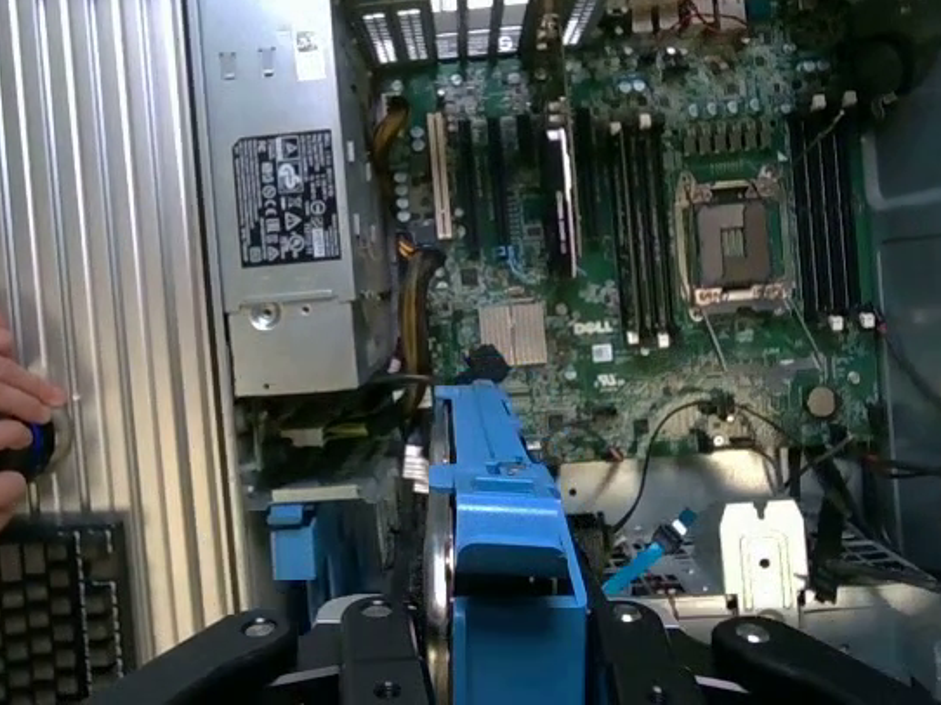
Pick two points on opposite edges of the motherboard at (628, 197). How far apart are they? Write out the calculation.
Physical span ≈ 28.4 cm
Edges: (610, 12), (652, 422)
Apparent span = sqrt((652 - 610)^2 + (422 - 12)^2) = 412 px
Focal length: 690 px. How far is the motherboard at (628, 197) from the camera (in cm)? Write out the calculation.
Distance from the camera = focal length * physical span / apparent span = 690 * 28.4 / 412 = 47.6 cm
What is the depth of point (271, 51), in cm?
33.6
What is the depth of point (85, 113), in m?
0.519
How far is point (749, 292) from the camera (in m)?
0.465
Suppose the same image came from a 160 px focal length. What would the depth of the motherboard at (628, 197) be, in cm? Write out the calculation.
Distance from the camera = focal length * physical span / apparent span = 160 * 28.4 / 412 = 11.0 cm
